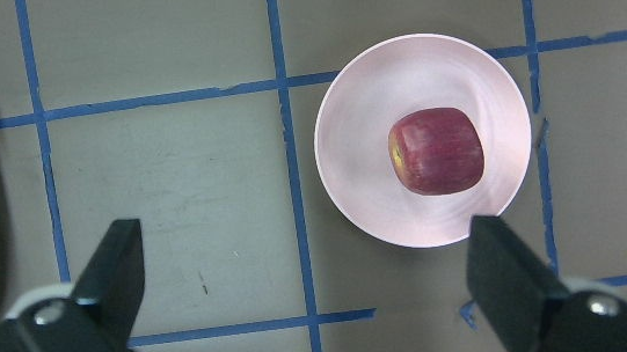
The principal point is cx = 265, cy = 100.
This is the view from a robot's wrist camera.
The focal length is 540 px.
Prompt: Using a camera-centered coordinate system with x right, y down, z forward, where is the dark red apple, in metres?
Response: 0.141, 0.043, 0.443

